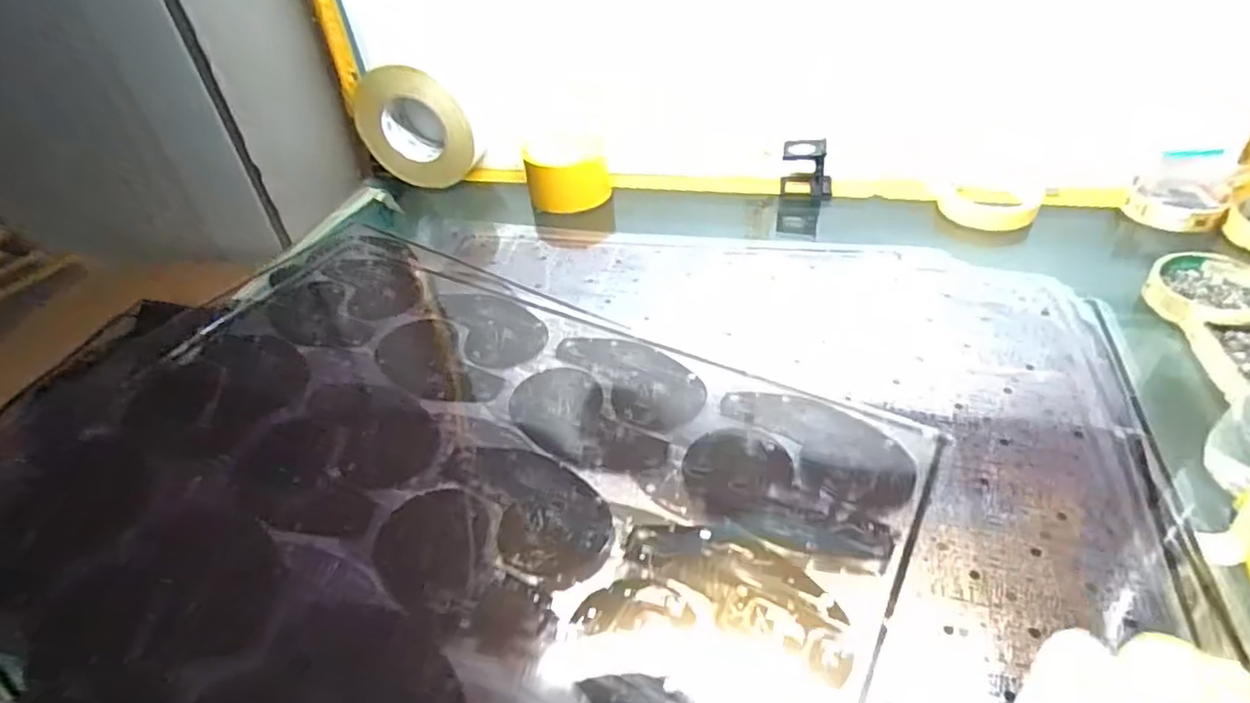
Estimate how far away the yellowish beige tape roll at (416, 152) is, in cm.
73.7
